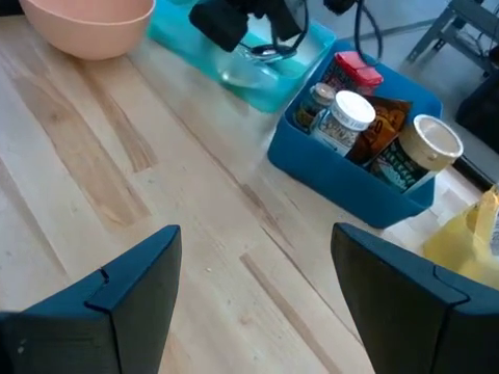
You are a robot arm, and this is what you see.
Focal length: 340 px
The pink bowl near (94, 29), the white-capped jar near (343, 119): which is nearer to the fingertips?
(a) the white-capped jar
(b) the pink bowl
(a)
how much further forward from fingertips to the blue bin near (339, 180)
(a) 124 millimeters
(b) 256 millimeters
(b)
would 190 millimeters of forward travel leave the gripper short of the tan lid near (431, 143)
(a) No
(b) Yes
(b)
am i left of the tan lid near (431, 143)
(a) Yes
(b) No
(a)
